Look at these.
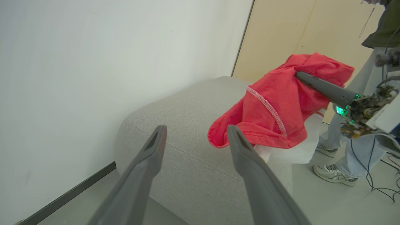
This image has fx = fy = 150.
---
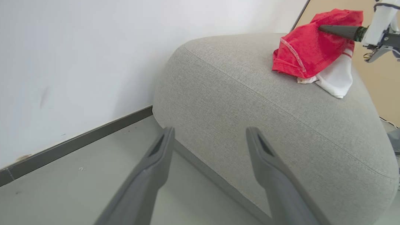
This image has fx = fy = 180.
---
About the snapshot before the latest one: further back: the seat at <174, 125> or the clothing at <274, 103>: The seat
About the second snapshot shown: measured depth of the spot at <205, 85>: 14.6 in
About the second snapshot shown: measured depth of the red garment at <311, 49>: 13.1 in
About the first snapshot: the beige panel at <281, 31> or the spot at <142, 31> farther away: The beige panel at <281, 31>
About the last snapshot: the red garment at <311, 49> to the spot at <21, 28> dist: 19.0 in
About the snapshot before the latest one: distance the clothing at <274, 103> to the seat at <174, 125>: 12.1 in
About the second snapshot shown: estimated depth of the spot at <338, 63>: 13.5 in
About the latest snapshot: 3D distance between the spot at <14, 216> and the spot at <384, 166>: 26.5 in
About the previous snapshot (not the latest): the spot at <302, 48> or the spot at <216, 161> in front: The spot at <216, 161>
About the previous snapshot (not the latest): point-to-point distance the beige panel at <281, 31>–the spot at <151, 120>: 57.9 in
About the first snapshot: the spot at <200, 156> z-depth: 15.2 in
